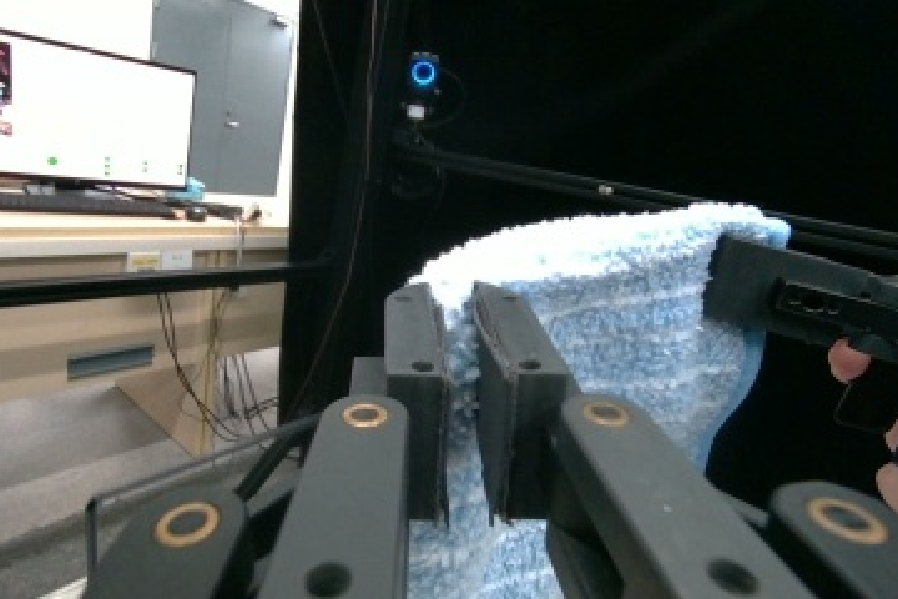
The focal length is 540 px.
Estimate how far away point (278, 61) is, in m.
5.066
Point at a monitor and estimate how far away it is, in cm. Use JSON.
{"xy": [58, 113], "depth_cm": 141.5}
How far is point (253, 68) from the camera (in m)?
4.898
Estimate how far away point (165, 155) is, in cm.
163.3
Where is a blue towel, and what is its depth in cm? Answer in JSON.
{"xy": [609, 273], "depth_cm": 13.6}
